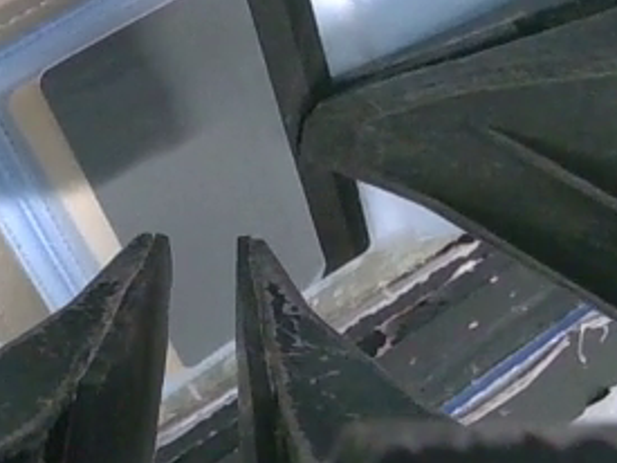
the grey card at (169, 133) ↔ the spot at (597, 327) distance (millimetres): 202
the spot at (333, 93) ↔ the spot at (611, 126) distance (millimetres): 55
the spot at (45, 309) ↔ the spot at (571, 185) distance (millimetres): 108
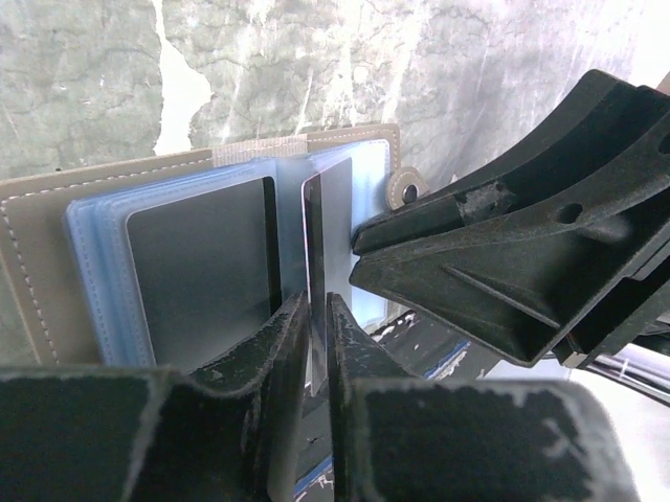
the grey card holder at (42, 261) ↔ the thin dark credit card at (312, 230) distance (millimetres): 78
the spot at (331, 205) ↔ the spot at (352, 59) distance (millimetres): 63
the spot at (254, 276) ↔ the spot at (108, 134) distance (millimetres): 59
